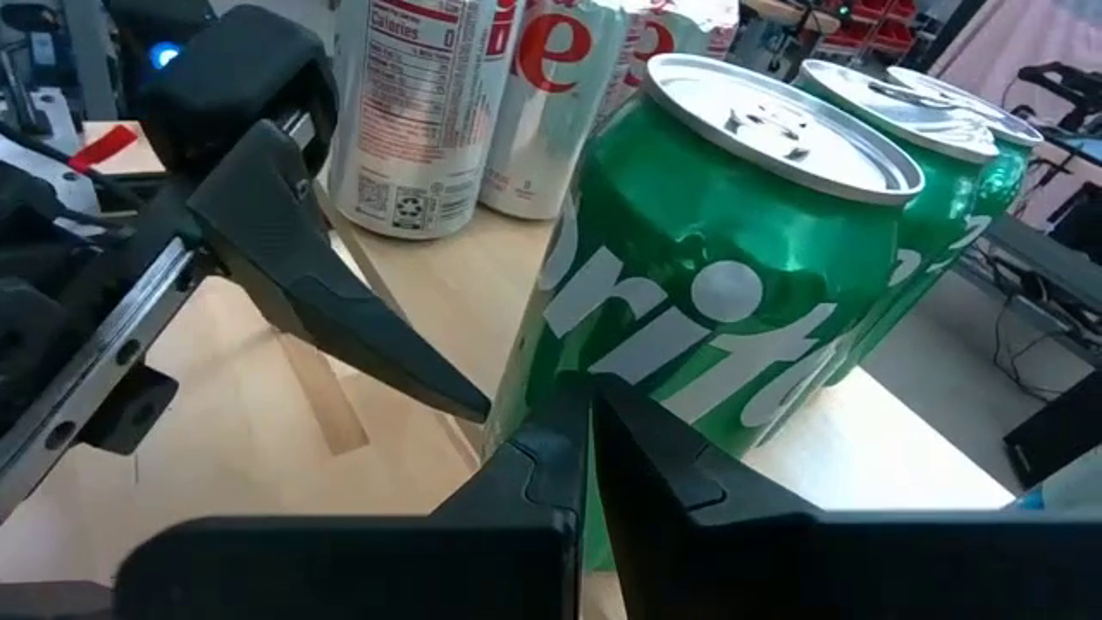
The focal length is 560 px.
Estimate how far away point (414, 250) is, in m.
0.240
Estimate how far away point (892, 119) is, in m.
0.136
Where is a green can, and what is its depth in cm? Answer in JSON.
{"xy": [720, 252], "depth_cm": 9.8}
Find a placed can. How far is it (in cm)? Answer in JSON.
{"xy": [942, 138], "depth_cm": 13.4}
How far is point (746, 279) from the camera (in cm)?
9.9
